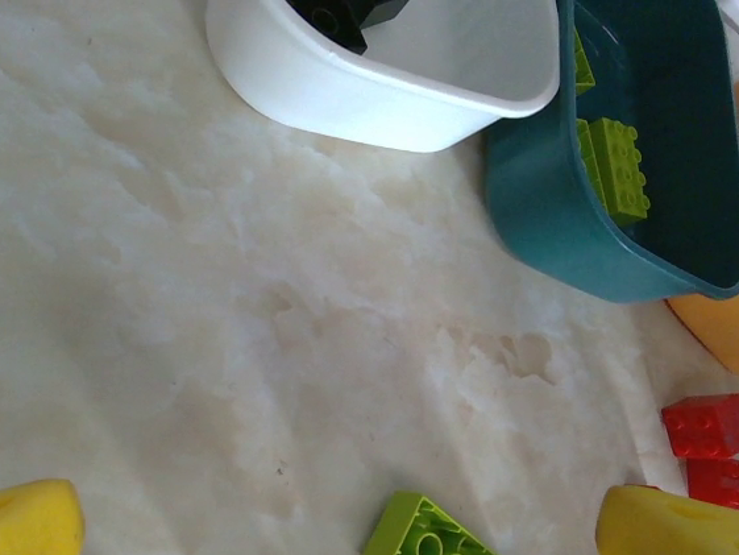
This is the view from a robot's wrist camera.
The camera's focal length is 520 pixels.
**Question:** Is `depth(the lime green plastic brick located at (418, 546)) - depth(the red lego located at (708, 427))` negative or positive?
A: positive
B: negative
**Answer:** B: negative

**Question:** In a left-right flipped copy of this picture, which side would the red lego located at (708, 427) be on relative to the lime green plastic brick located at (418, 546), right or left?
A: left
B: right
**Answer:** A: left

